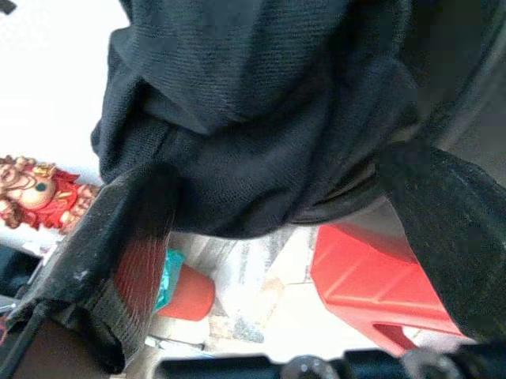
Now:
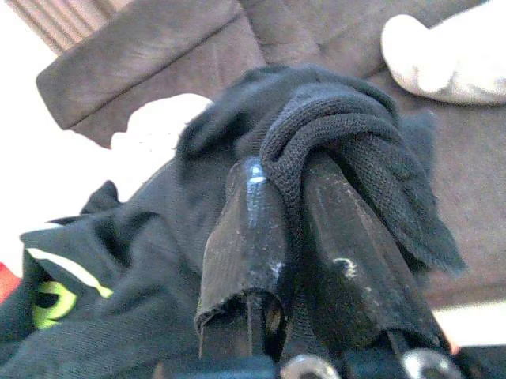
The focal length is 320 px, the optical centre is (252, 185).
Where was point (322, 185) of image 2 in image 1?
moved
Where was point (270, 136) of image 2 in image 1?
moved
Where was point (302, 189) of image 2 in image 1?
moved
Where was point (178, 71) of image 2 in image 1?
out of view
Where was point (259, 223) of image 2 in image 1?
moved
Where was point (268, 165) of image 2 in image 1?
moved
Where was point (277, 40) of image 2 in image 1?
out of view
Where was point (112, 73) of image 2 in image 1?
out of view
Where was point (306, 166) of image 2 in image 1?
moved
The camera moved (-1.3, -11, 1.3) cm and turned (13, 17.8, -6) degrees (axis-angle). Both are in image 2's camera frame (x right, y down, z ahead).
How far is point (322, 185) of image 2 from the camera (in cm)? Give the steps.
Match in image 1: it moved, so can't triangulate
Estimated depth ≈ 7.0 cm
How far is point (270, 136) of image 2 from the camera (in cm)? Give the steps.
Match in image 1: it moved, so can't triangulate
Estimated depth ≈ 7.5 cm
